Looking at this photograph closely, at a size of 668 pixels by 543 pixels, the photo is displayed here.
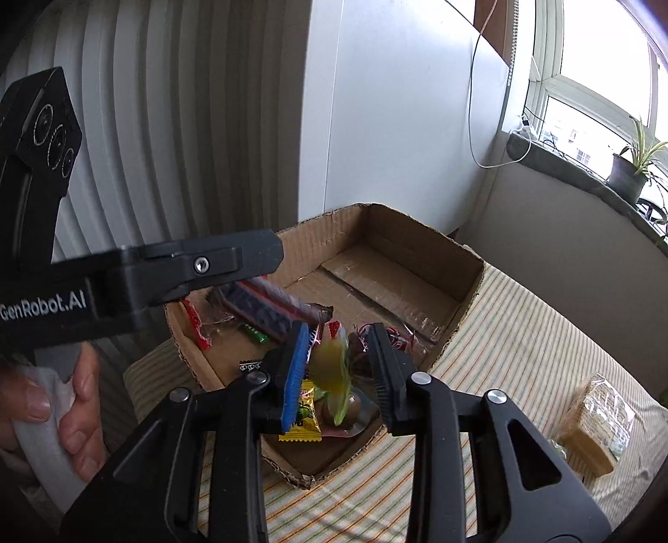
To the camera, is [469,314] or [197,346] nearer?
[197,346]

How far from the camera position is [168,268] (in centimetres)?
6.3

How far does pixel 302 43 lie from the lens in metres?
0.149

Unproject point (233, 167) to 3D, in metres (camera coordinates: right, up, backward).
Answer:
(-0.134, 0.127, -0.303)

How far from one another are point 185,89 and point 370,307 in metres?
0.321

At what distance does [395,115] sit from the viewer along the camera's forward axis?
0.893ft

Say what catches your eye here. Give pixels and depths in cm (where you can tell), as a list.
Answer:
- blurred green packet (332, 368)
- cardboard box (422, 251): 28.1 cm
- clear-wrapped pack (597, 426)

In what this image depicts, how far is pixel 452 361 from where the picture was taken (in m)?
0.209

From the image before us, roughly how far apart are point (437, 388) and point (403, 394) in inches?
0.44

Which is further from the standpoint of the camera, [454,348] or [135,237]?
[135,237]

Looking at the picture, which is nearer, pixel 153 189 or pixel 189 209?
pixel 153 189

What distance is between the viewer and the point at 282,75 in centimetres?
18.3

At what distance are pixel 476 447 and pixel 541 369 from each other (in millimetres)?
240

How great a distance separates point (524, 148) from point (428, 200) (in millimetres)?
385

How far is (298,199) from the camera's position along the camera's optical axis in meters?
0.239

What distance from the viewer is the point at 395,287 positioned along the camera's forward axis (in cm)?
27.7

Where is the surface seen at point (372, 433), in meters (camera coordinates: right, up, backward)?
(0.019, -0.089, -0.113)

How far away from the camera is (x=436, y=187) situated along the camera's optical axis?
0.453m
